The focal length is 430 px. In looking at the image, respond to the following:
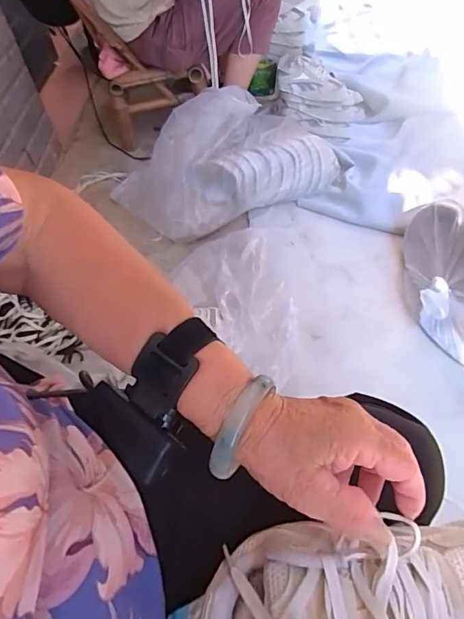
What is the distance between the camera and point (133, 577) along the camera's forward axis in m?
0.31

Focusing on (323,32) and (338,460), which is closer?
(338,460)

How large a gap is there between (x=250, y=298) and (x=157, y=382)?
0.56 metres

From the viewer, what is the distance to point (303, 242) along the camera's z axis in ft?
3.55

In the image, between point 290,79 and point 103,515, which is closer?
point 103,515

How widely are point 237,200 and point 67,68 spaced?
1069 mm

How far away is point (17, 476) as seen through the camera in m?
0.22

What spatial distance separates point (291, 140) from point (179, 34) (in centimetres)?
43.6

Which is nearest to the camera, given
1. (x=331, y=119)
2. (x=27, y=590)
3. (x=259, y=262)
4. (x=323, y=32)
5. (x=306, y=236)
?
(x=27, y=590)

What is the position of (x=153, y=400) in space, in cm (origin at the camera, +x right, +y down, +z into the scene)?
(-4.9, 5.4, 29.2)

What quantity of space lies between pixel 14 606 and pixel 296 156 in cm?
100.9

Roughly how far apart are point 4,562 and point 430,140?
1479 mm

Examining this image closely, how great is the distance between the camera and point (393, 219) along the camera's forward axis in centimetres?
106.5

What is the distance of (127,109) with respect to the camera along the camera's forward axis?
1.24 meters

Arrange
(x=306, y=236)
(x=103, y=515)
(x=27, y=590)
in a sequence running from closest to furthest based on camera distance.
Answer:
(x=27, y=590) < (x=103, y=515) < (x=306, y=236)

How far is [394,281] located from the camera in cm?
99.4

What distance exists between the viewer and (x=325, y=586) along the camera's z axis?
0.947 ft

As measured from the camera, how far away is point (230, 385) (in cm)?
27.6

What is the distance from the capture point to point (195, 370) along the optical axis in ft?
0.90

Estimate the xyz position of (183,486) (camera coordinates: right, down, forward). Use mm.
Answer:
(-44, 164, 452)

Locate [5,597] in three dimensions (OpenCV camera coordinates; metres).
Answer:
(-0.091, 0.115, 0.205)

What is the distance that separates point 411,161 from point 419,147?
59 mm
